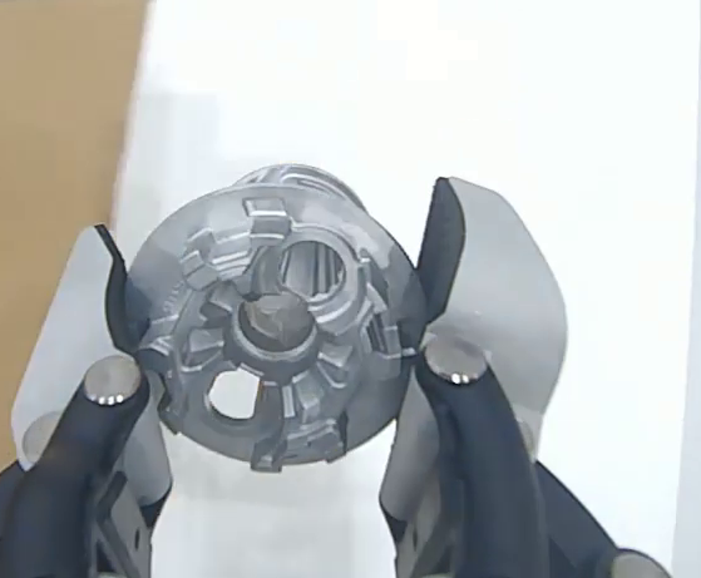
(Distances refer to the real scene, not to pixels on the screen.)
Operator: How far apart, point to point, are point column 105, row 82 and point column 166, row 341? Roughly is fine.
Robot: approx. 10 centimeters
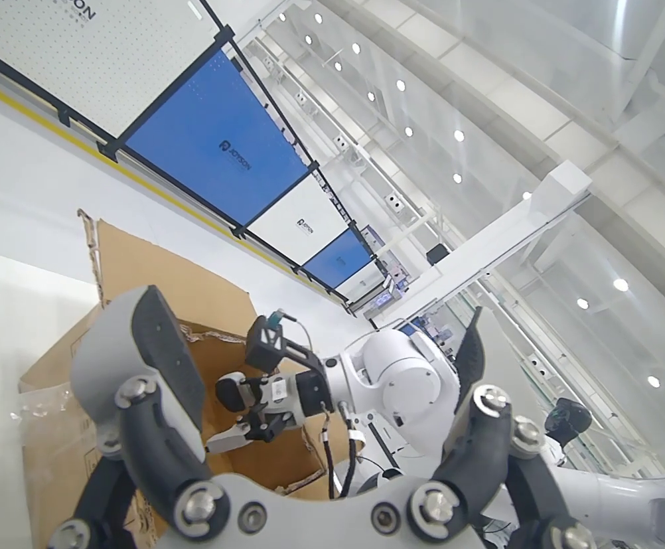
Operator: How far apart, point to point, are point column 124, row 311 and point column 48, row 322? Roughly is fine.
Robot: approx. 46 centimeters
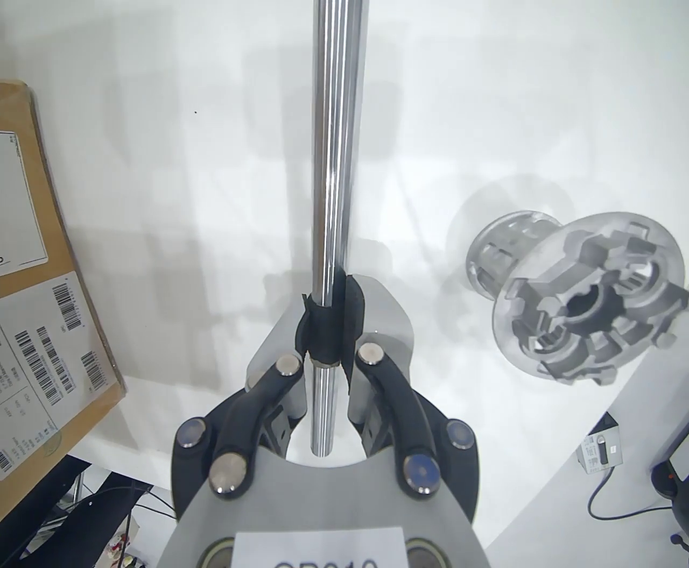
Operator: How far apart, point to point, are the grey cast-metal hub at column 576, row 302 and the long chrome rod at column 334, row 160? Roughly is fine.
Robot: approx. 9 centimeters
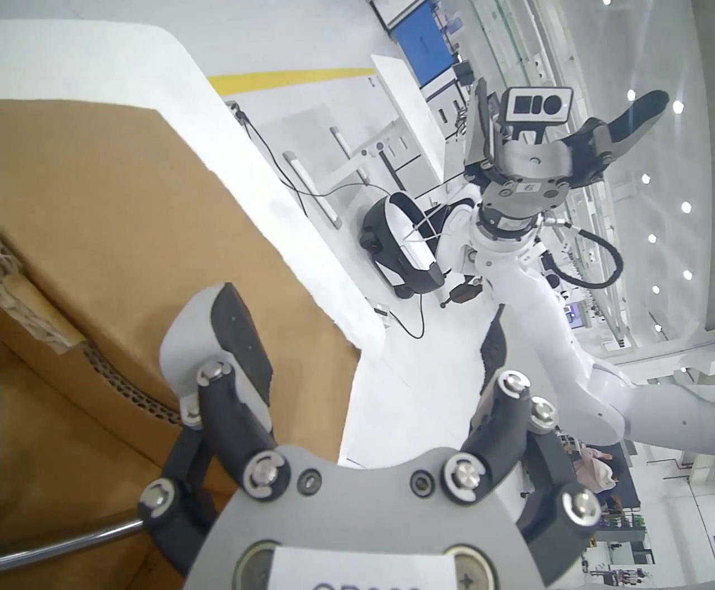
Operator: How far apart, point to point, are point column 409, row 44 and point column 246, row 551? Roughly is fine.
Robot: approx. 600 centimeters
